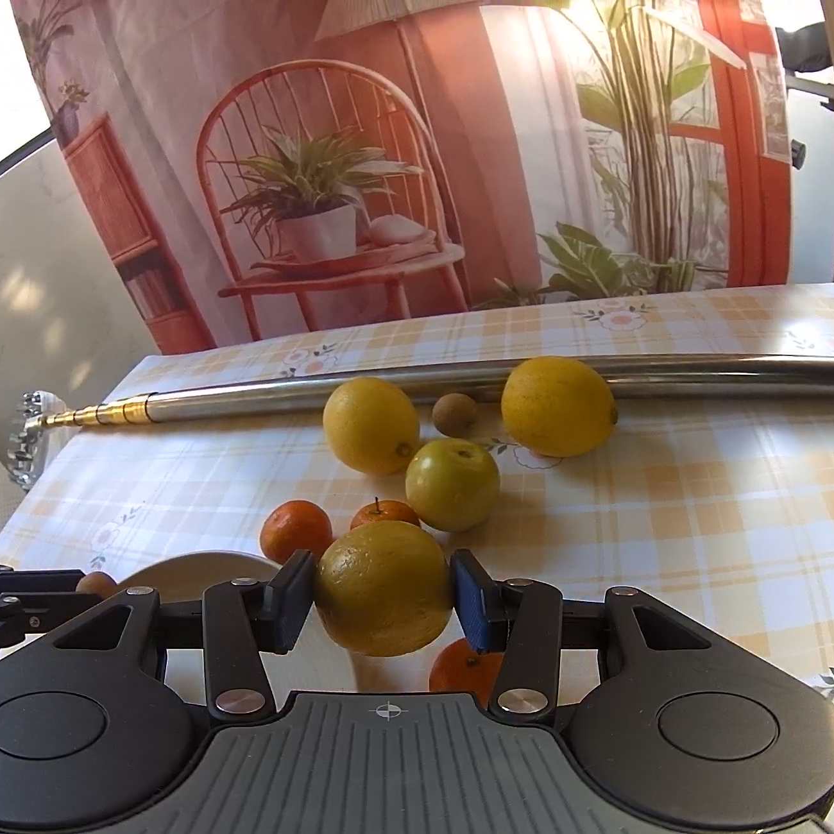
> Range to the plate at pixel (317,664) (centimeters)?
19.9 centimeters
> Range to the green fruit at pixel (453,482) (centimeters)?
22.5 centimeters
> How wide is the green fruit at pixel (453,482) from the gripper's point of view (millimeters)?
46 millimeters
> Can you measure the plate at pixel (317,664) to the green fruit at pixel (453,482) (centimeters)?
10.5 centimeters
